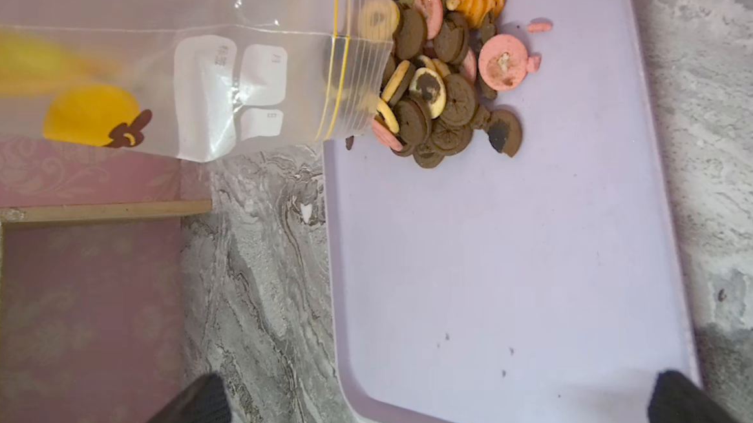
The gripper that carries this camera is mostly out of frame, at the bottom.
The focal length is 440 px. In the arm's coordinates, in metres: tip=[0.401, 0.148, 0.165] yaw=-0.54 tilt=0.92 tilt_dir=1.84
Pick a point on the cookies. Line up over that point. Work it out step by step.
Cookies: pixel (443, 53)
Where the gripper would land: (656, 297)
Offset right in the picture: about -0.110 m
Offset up in the picture: about 0.127 m
Picture right, in the arm's axes = (cos(yaw), sin(yaw)) = (cos(-0.54), sin(-0.54)) = (0.858, -0.514)
Picture up, in the arm's axes = (-sin(yaw), cos(yaw)) = (0.514, 0.858)
Move = offset right * picture right + offset up * picture up = -0.110 * (0.858, -0.514) + 0.127 * (0.514, 0.858) = (-0.029, 0.166) m
Goal = tip + move = (0.401, 0.148) + (-0.029, 0.166) = (0.372, 0.314) m
Distance to move = sqrt((-0.029)^2 + 0.166^2) = 0.169 m
Lined up already (within 0.02 m)? 0.169 >= 0.02, so no
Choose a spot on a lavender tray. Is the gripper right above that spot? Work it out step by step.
Lavender tray: pixel (516, 272)
Where the gripper would land: (656, 297)
Offset right in the picture: about -0.077 m
Offset up in the picture: about 0.002 m
Picture right, in the arm's axes = (cos(yaw), sin(yaw)) = (cos(-0.54), sin(-0.54)) = (0.858, -0.514)
Picture up, in the arm's axes = (-sin(yaw), cos(yaw)) = (0.514, 0.858)
Move = offset right * picture right + offset up * picture up = -0.077 * (0.858, -0.514) + 0.002 * (0.514, 0.858) = (-0.065, 0.041) m
Goal = tip + move = (0.401, 0.148) + (-0.065, 0.041) = (0.336, 0.189) m
Distance to move = sqrt((-0.065)^2 + 0.041^2) = 0.077 m
Lined up (within 0.02 m)? 0.077 >= 0.02, so no
